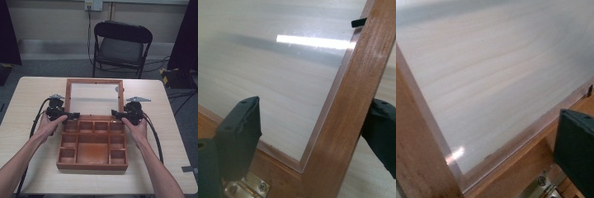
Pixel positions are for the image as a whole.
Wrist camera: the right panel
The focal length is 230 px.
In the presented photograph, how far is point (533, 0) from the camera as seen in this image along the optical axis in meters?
0.313

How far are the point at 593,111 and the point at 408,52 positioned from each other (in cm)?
13.2

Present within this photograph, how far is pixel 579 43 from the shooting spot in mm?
303

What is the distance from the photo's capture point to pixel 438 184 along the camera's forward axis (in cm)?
6.8

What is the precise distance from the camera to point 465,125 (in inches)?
6.29

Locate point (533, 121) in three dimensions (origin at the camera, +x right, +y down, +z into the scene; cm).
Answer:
(3.0, 1.9, 19.3)

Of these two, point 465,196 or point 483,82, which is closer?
point 465,196

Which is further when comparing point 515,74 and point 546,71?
point 546,71

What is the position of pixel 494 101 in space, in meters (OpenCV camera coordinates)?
(-0.001, 0.002, 0.185)

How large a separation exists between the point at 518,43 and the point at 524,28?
2.9 centimetres

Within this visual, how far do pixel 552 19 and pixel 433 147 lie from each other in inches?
10.95

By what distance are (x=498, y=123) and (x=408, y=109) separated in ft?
0.372

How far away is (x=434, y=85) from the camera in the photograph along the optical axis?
0.544 ft

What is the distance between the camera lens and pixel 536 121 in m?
0.194

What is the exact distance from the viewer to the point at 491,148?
160 millimetres

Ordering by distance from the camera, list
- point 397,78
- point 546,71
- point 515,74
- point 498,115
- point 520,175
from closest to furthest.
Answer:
point 397,78, point 520,175, point 498,115, point 515,74, point 546,71

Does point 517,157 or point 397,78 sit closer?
point 397,78

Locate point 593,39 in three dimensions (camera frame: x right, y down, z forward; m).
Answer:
(0.123, -0.076, 0.326)

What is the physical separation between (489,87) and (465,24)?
0.244ft

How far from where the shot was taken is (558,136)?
10.0cm

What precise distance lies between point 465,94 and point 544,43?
13.2 centimetres

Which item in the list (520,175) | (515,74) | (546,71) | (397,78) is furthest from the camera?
(546,71)

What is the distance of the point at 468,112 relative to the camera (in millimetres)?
167
